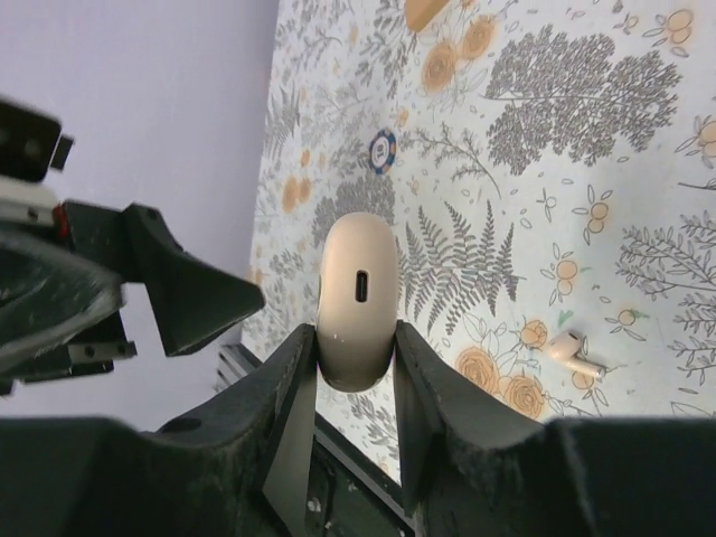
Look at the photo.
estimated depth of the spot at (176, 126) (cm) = 71.9
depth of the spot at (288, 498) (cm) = 8.1
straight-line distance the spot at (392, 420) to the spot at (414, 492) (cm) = 32.3
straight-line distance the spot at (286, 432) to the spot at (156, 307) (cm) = 23.0
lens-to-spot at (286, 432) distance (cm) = 7.9
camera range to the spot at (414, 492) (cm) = 9.3
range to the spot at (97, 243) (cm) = 27.5
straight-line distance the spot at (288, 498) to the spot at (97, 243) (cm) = 24.3
